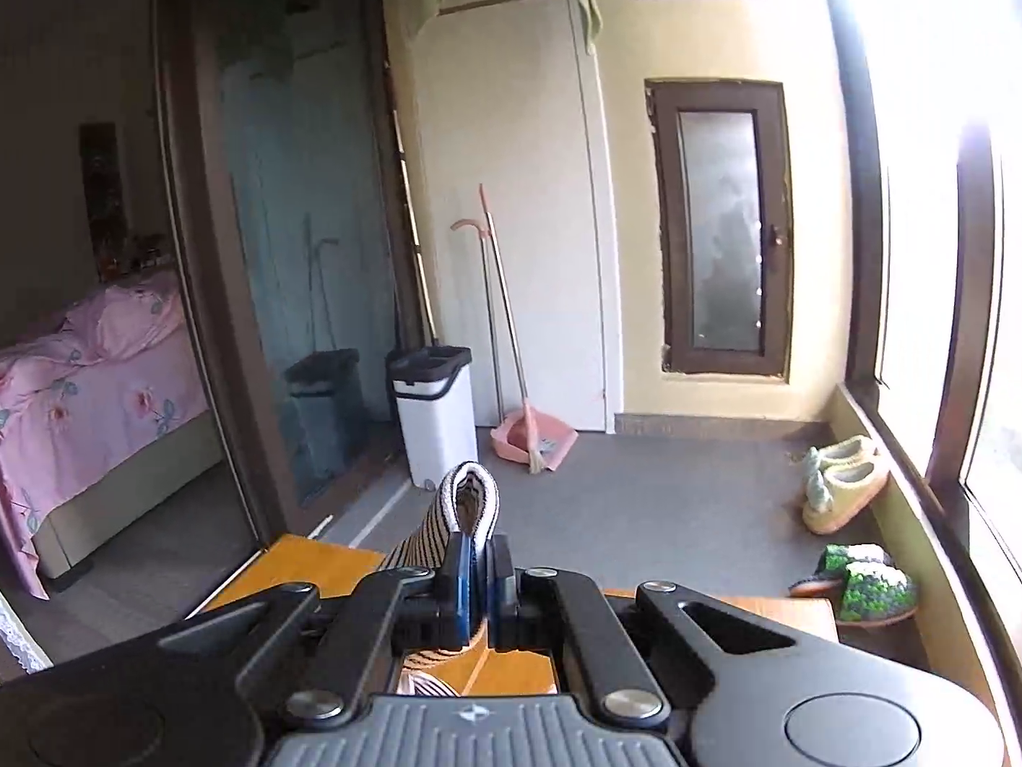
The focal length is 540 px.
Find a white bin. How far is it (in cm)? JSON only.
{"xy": [434, 413], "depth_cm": 150.6}
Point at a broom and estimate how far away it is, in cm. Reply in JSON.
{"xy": [531, 442], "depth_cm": 166.8}
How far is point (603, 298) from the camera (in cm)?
167.9
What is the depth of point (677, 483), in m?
1.500
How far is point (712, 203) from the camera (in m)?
1.463
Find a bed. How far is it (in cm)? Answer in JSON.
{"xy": [84, 392], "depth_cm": 123.6}
